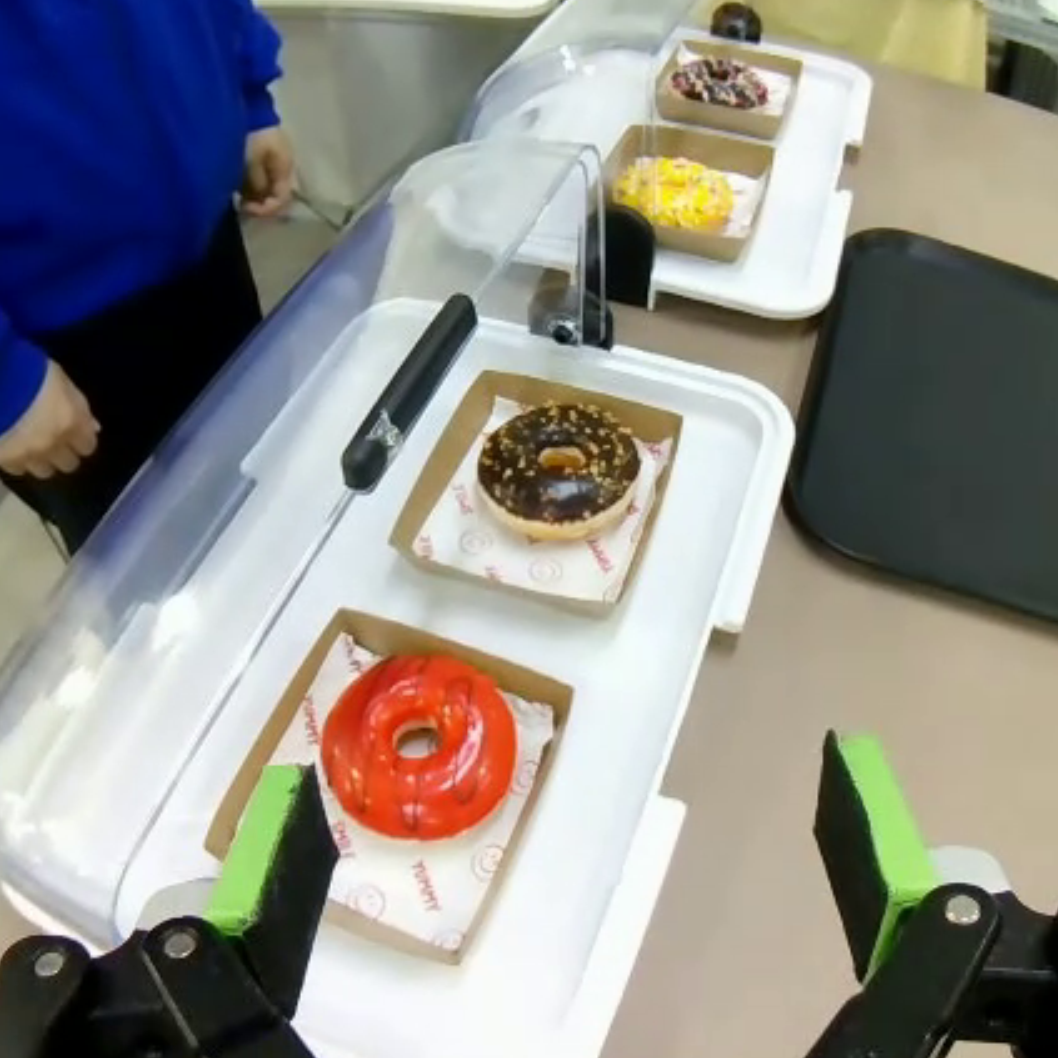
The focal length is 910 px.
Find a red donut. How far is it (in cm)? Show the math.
Location: (433, 796)
Endpoints: (321, 747), (516, 747)
Span in pixels = 516 - 321 = 195 px
Real span ~ 9.1 cm
Depth = focal length * real span / span in pixels = 910 * 9.1 / 195 = 42.5 cm
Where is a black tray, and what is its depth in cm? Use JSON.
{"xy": [979, 461], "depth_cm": 54.4}
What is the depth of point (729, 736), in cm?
44.0
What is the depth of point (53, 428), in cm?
65.6
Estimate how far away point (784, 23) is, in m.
1.356
